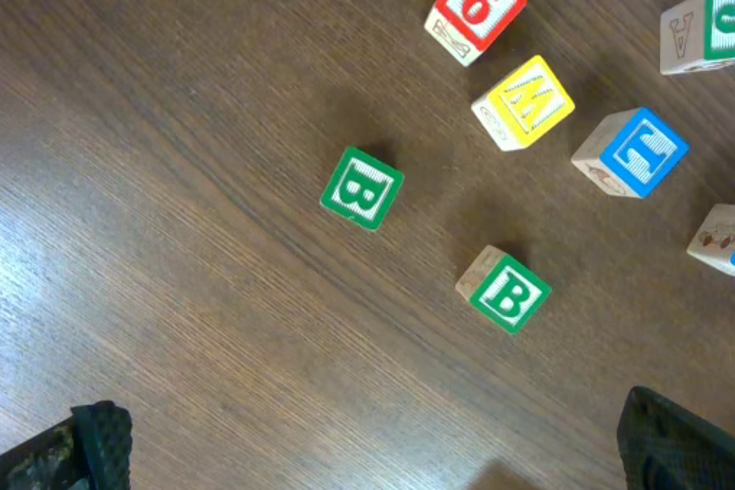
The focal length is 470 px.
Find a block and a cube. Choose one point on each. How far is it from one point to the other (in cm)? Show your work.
Block: pixel (630, 152), depth: about 21.2 cm
Cube: pixel (525, 105), depth: about 20.8 cm
Gap across the image: about 5.3 cm
Depth gap = 21.2 - 20.8 = 0.4 cm
Distance = sqrt(gap across the image^2 + depth gap^2) = sqrt(5.3^2 + 0.4^2) = 5.3 cm
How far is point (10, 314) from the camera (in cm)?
25.6
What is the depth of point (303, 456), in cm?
27.3
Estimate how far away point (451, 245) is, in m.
0.250
